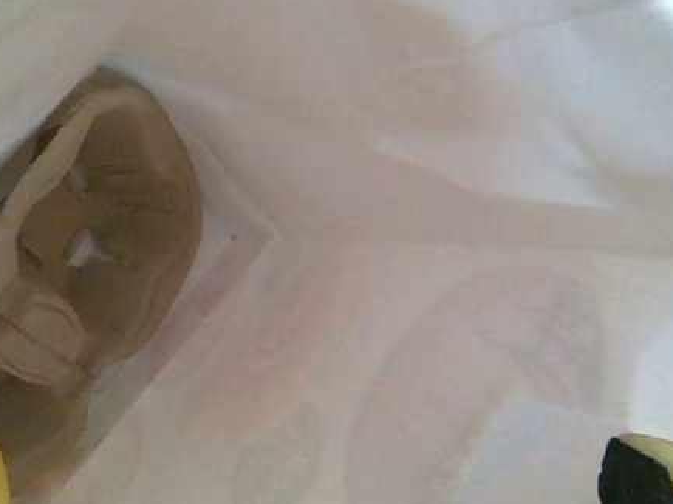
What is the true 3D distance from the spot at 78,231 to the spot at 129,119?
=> 62 mm.
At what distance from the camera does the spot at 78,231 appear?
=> 271 mm.
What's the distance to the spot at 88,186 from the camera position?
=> 274 mm.
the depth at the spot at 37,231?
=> 269 mm.
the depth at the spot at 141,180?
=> 268 mm.
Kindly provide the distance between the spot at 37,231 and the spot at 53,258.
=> 15 mm.
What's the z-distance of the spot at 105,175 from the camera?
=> 271 mm.
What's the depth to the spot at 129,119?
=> 243 mm.
